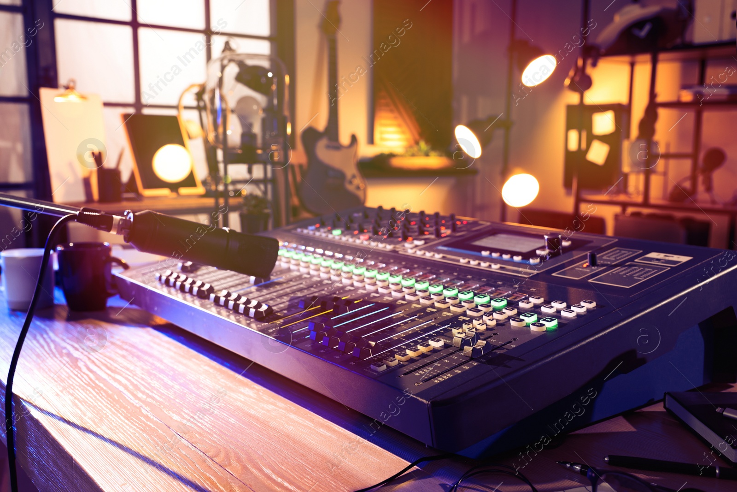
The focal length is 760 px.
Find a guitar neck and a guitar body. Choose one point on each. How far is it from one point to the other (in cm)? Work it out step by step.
Guitar neck: pixel (332, 88), depth: about 304.4 cm
Guitar body: pixel (330, 174), depth: about 283.6 cm
Gap in the image plane: about 36.2 cm
Depth gap = 304.4 - 283.6 = 20.8 cm
Straight-line distance = sqrt(gap in the image plane^2 + depth gap^2) = sqrt(36.2^2 + 20.8^2) = 41.8 cm
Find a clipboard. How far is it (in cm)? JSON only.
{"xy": [73, 143], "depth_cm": 220.5}
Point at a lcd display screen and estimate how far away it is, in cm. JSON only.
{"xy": [510, 243], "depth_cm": 115.3}
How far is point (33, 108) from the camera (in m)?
2.361
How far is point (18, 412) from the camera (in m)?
0.948
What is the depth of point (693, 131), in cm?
325.7
